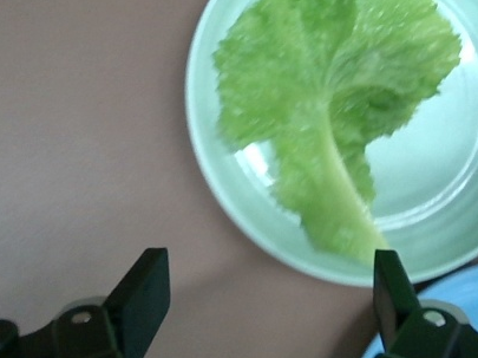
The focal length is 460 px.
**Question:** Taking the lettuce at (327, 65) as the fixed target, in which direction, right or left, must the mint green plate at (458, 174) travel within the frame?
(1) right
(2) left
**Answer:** 2

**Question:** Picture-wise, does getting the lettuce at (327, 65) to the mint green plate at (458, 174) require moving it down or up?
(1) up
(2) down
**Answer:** 2

